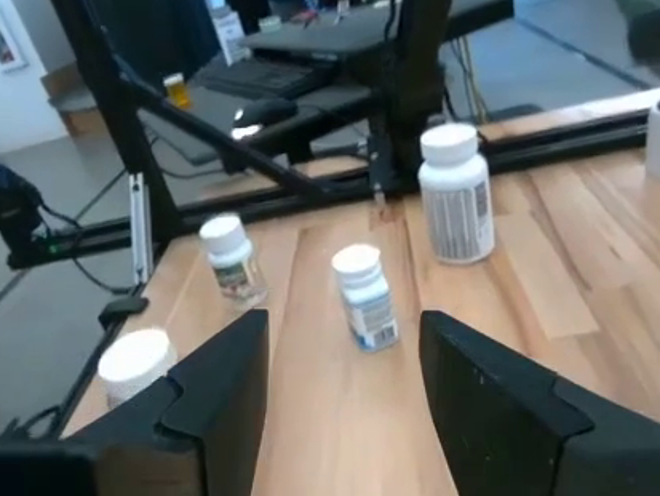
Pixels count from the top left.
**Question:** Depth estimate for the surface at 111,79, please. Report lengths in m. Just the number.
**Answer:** 0.631

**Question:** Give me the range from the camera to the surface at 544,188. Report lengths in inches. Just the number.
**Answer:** 24.6

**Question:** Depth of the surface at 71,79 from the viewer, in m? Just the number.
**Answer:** 5.073

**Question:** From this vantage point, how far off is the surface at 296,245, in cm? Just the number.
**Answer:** 64.7

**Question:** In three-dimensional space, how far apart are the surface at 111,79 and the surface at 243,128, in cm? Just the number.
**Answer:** 26.9

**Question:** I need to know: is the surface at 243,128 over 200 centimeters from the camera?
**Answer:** No.

